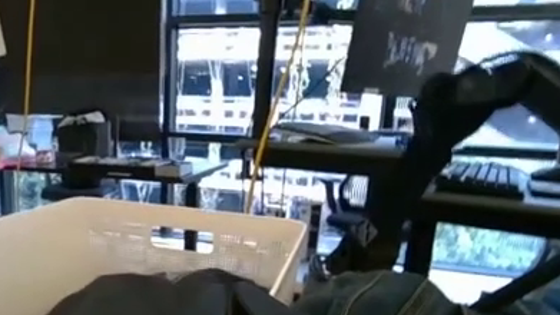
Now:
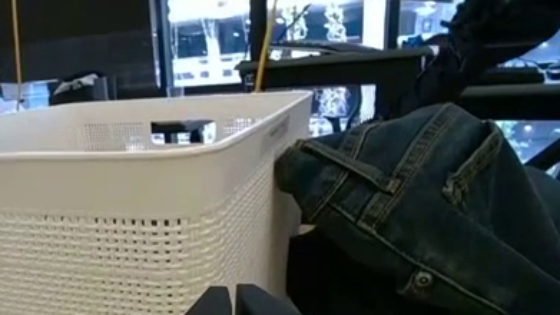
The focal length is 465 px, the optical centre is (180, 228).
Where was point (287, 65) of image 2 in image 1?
[286, 148]
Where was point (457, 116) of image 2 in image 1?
[432, 299]
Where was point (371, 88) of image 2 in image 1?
[364, 178]
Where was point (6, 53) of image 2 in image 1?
[16, 82]
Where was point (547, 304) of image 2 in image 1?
out of view
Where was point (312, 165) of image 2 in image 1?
out of view
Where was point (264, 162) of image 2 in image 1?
out of view
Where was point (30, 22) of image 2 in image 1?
[42, 55]
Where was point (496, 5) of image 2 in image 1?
moved
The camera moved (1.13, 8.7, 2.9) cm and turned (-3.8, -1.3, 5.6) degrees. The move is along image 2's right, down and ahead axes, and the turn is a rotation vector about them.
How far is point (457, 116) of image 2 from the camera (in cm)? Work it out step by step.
Match in image 1: (432, 299)
Lens distortion: small
With the camera's turn undone = (432, 299) rotated by (3.8, 1.3, -5.6) degrees = (448, 243)
Parallax in y = 243 - 116 = 127 px
Pixels from centre = 243 - 228 = 15 px
Depth = (focal length · move down - pixels from centre · move ahead) / parallax = (465 · 8.7 - 15 · 2.9) / 127 = (4045.5 - 43.5) / 127 = 4002 / 127 = 31.5 cm
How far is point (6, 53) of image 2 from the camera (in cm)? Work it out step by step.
Match in image 1: (16, 82)
Lens distortion: small
With the camera's turn undone = (16, 82) rotated by (3.8, 1.3, -5.6) degrees = (9, 65)
Parallax in y = 65 - 53 = 12 px
Pixels from centre = 65 - 228 = -163 px
Depth = (focal length · move down - pixels from centre · move ahead) / parallax = (465 · 8.7 - (-163) · 2.9) / 12 = (4045.5 - (-472.7)) / 12 = 4518.2 / 12 = 376.5 cm
